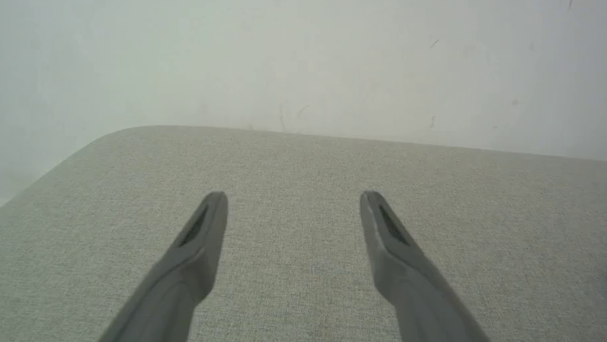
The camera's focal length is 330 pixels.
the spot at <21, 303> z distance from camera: 0.23 m
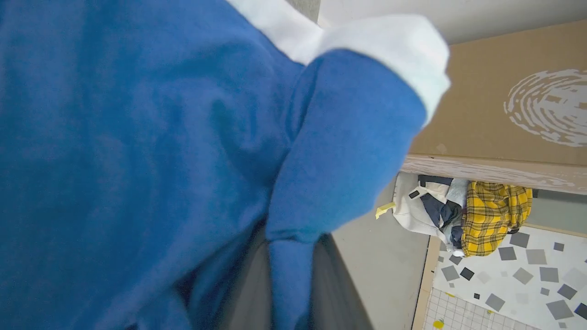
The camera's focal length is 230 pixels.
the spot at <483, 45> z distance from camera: 0.42 m
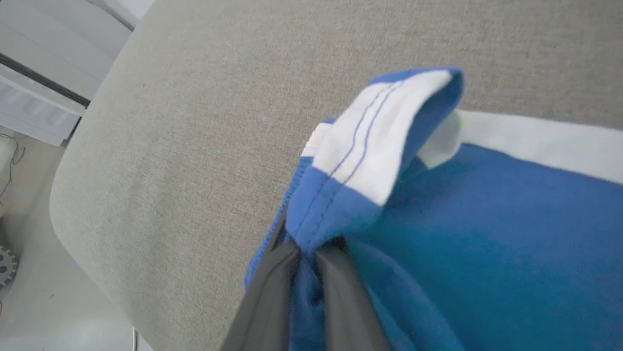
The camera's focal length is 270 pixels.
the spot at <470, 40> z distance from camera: 0.16 m
